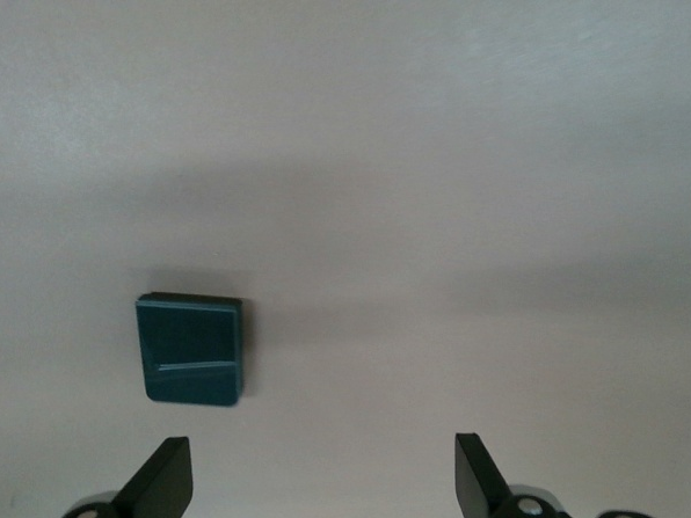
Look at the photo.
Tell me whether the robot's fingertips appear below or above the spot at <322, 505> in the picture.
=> Above.
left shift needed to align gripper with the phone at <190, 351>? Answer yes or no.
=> Yes.
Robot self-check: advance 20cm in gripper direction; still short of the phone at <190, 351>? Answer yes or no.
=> No.
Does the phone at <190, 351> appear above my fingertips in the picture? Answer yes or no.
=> Yes.
